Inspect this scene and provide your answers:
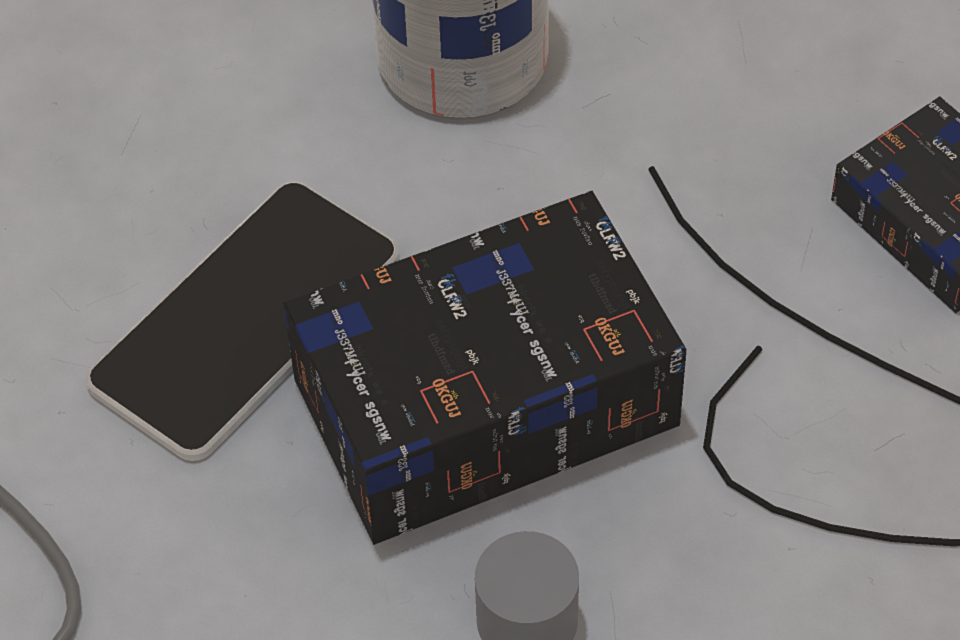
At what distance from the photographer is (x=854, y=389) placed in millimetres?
1165

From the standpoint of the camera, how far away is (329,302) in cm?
111.9

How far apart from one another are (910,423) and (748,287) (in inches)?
4.11

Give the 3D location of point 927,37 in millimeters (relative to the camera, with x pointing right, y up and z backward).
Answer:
(232, 146, -1288)

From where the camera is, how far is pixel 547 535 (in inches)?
42.45

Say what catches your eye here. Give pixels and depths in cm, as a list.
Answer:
- box [485,365]: 109.8 cm
- cylinder [527,589]: 106.3 cm

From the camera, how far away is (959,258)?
3.839 ft

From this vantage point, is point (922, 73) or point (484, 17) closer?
point (484, 17)

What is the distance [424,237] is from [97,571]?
0.235 m

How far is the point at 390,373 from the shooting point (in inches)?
43.18

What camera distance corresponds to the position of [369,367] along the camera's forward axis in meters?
1.099

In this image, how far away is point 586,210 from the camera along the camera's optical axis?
1.146m

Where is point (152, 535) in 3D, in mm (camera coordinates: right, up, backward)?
(-148, -98, -1127)

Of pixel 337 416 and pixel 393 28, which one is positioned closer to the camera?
pixel 337 416

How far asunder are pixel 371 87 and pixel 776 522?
1.054ft

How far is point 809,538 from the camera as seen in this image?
1.119 meters

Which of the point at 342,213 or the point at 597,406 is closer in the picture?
the point at 597,406

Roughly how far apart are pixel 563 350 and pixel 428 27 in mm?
195
